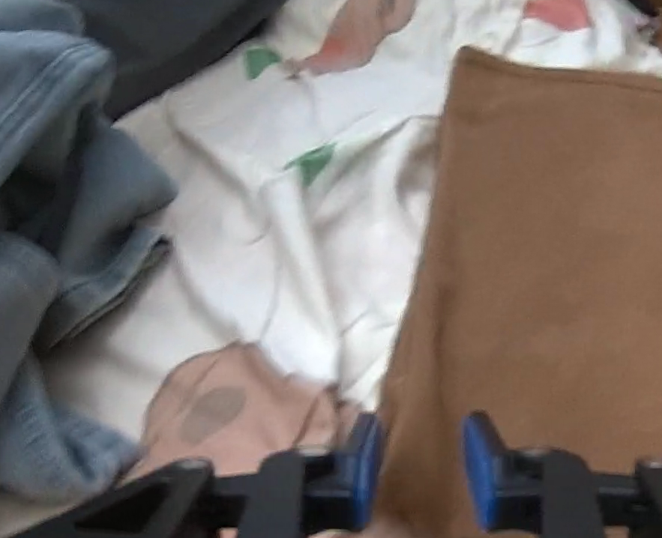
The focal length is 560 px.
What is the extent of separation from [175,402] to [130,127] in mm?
270

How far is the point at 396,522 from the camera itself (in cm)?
18.4

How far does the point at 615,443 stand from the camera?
191mm

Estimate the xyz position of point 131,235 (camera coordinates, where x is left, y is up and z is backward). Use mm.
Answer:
(116, 20, -304)

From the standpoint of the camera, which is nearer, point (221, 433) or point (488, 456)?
point (488, 456)

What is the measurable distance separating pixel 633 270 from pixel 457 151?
0.124 m

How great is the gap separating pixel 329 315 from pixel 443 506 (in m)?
0.102

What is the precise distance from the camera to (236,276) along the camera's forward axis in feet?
0.919

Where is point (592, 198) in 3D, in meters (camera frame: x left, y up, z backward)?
(-0.148, 0.042, -0.289)

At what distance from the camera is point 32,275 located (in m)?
0.220

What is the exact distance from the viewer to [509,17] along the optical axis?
1.348 feet

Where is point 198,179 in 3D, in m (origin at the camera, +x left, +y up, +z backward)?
(0.086, 0.057, -0.346)

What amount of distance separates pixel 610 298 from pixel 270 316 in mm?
164

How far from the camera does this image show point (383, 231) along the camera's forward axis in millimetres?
299

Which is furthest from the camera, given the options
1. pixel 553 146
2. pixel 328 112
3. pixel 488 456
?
pixel 328 112

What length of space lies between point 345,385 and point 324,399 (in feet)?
0.068

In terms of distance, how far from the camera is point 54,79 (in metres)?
0.235

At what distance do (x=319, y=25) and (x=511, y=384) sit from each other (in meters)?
0.382

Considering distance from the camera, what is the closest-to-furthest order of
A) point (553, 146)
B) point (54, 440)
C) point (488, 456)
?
point (488, 456) → point (54, 440) → point (553, 146)

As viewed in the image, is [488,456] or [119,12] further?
[119,12]

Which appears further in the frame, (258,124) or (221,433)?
(258,124)

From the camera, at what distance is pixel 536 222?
10.99 inches

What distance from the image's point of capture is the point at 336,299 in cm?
26.6
